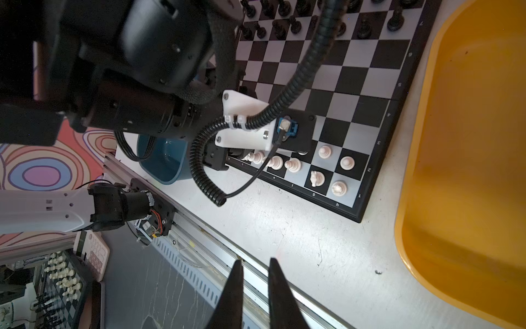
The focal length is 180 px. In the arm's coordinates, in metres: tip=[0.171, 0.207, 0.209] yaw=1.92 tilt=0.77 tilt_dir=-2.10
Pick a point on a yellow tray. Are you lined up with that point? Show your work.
Yellow tray: at (461, 224)
Spot straight below the gripper: (324, 213)
Gap right in the image: about 0.134 m
Gap up in the image: about 0.001 m
Image right, in the arm's axes = (cos(yaw), sin(yaw)) = (cos(1.92), sin(1.92)) = (-0.342, 0.940)
Image up, in the arm's axes = (-sin(yaw), cos(yaw)) = (-0.940, -0.342)
Move = gap right * image right + gap up * image up = 0.134 * (-0.342, 0.940) + 0.001 * (-0.940, -0.342) = (-0.047, 0.126) m
New position = tip + move = (0.171, 0.207) + (-0.047, 0.126) = (0.124, 0.333) m
Distance to move = sqrt((-0.047)^2 + 0.126^2) = 0.134 m
Lined up (within 0.02 m)? 0.134 >= 0.02, so no
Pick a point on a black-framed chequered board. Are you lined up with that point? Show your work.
Black-framed chequered board: at (355, 95)
Spot straight below the gripper: (324, 213)
Gap right in the image: about 0.046 m
Gap up in the image: about 0.145 m
Image right, in the arm's axes = (cos(yaw), sin(yaw)) = (cos(1.92), sin(1.92)) = (-0.342, 0.940)
Image up, in the arm's axes = (-sin(yaw), cos(yaw)) = (-0.940, -0.342)
Move = gap right * image right + gap up * image up = 0.046 * (-0.342, 0.940) + 0.145 * (-0.940, -0.342) = (-0.152, -0.006) m
New position = tip + move = (0.171, 0.207) + (-0.152, -0.006) = (0.019, 0.201) m
Distance to move = sqrt((-0.152)^2 + (-0.006)^2) = 0.152 m
Lined up (within 0.02 m)? 0.152 >= 0.02, so no
